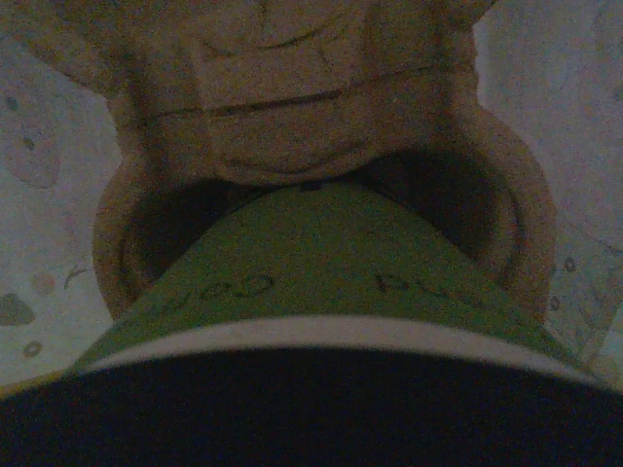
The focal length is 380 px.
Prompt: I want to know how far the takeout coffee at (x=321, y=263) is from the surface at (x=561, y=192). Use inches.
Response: 3.8

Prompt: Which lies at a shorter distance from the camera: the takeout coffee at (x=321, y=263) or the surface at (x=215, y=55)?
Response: takeout coffee at (x=321, y=263)

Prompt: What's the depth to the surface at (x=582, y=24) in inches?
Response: 3.8

